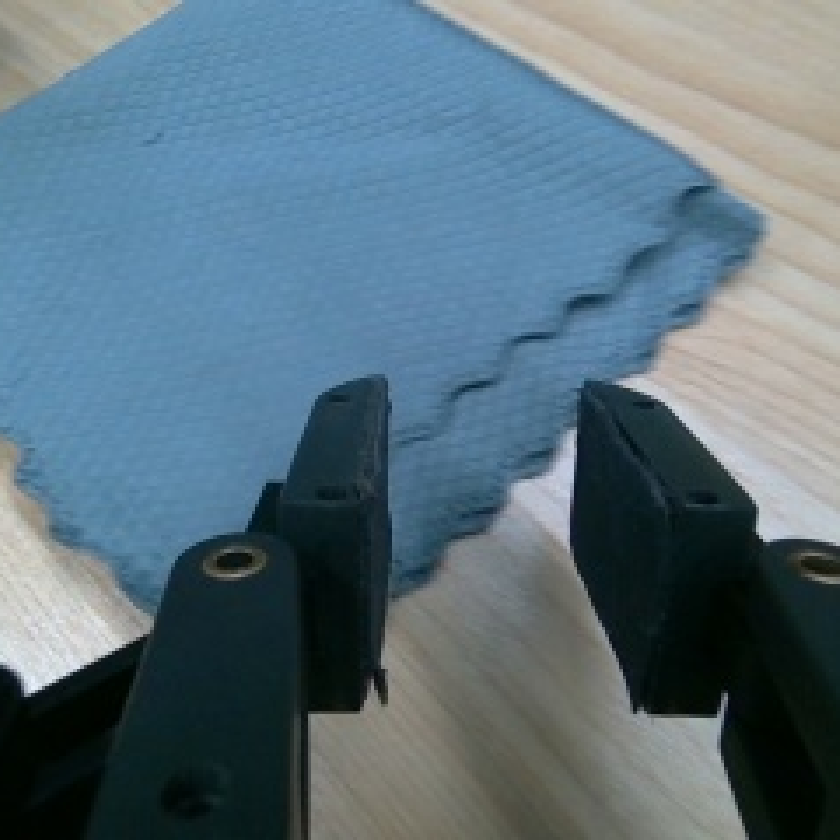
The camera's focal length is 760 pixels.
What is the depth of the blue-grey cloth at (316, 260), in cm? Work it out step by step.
True size ≈ 13.0 cm
Edges: (18, 477), (554, 89)
Size in the image = √((554 - 18)² + (477 - 89)²) = 662 px
Depth = focal length · true size / size in the image = 760 · 13.0 / 662 = 14.9 cm
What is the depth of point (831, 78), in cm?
16.8
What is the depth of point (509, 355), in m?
0.134
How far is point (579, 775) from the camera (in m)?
0.102
